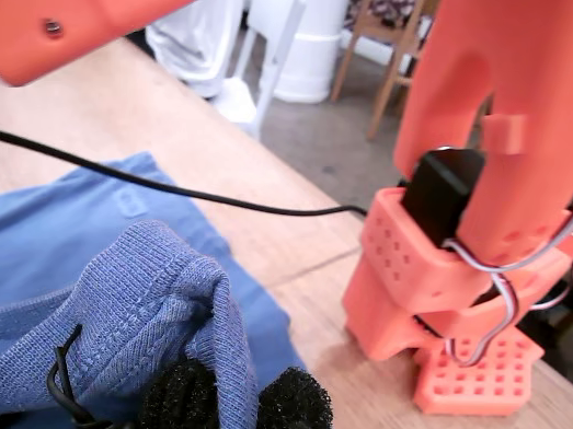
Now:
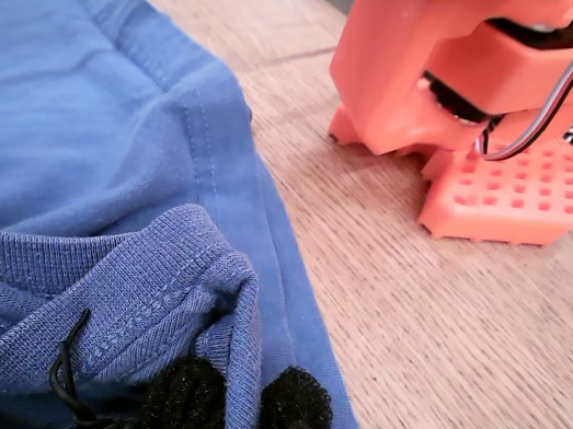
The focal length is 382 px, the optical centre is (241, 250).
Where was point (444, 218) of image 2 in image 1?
[428, 402]
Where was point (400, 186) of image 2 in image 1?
[399, 370]
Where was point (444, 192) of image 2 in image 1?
[427, 382]
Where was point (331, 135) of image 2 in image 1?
[347, 329]
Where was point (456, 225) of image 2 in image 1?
[438, 406]
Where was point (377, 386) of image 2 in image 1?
out of view
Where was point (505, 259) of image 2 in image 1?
out of view
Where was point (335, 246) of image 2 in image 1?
[356, 425]
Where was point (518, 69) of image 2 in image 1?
[453, 319]
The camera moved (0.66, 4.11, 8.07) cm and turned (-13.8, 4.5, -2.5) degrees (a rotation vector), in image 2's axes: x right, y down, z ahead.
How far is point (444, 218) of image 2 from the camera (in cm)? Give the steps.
Same point in image 1: (428, 402)
Lens distortion: small
Without the rotation = (428, 402) rotated by (13.8, -4.5, 2.5) degrees = (378, 306)
Parallax in y = 306 − 218 = 88 px
Pixels from centre = 306 − 250 = 56 px
Depth = (focal length × move down − pixels from centre × move ahead) / parallax = (382 × 4.11 − 56 × 8.07) / 88 = (1570.02 − 451.92) / 88 = 1118.1 / 88 = 12.7 cm
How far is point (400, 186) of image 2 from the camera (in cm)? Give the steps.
Same point in image 1: (399, 370)
Lens distortion: small
Without the rotation = (399, 370) rotated by (13.8, -4.5, 2.5) degrees = (356, 278)
Parallax in y = 278 − 186 = 92 px
Pixels from centre = 278 − 250 = 28 px
Depth = (focal length × move down − pixels from centre × move ahead) / parallax = (382 × 4.11 − 28 × 8.07) / 92 = (1570.02 − 225.96) / 92 = 1344.06 / 92 = 14.6 cm
